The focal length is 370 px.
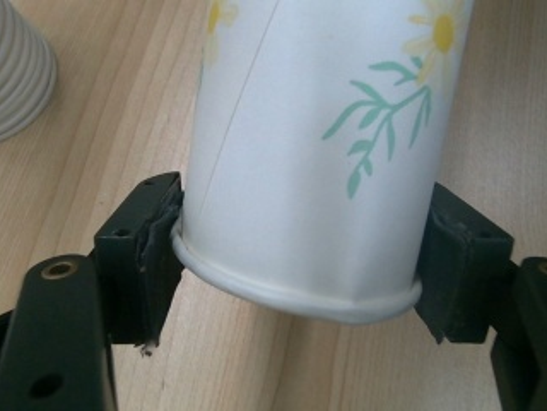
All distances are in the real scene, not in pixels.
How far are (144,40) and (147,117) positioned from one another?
46 mm

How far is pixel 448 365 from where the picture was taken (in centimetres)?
14.1

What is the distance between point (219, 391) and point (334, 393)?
0.044 meters

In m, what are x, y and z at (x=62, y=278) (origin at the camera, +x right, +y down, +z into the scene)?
(-0.038, 0.013, 0.065)

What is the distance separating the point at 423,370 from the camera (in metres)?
0.141

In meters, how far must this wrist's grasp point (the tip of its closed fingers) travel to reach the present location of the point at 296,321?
0.059

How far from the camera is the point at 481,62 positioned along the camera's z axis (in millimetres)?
176

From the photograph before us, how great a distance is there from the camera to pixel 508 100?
17.0 centimetres

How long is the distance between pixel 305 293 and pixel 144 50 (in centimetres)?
17.4

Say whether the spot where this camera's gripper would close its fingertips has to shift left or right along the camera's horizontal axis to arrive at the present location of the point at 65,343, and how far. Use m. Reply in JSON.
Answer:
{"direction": "left", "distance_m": 0.037}

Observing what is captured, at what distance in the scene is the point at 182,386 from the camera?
14.6cm

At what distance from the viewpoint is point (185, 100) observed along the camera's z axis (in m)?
0.182

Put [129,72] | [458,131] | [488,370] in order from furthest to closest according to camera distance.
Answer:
[129,72]
[458,131]
[488,370]

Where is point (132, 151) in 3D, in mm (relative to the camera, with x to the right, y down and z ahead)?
(-68, -26, 176)

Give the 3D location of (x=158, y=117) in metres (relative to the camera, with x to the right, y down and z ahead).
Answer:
(-0.056, -0.043, 0.180)

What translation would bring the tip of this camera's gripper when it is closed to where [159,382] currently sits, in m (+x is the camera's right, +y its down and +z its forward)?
(-0.052, 0.069, 0.035)

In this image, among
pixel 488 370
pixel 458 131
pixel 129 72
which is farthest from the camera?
pixel 129 72

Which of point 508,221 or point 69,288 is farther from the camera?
point 508,221

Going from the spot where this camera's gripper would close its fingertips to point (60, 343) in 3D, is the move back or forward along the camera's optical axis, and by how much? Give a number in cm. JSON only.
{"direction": "back", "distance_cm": 5.9}

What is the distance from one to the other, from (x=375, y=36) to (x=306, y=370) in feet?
0.412

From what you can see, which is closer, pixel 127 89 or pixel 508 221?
pixel 508 221

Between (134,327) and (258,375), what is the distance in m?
0.085

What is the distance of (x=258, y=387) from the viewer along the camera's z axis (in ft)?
0.471

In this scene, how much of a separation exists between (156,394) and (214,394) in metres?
0.024

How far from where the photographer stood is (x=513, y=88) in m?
0.171

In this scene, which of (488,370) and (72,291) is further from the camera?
(488,370)

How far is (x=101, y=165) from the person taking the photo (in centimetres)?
17.5
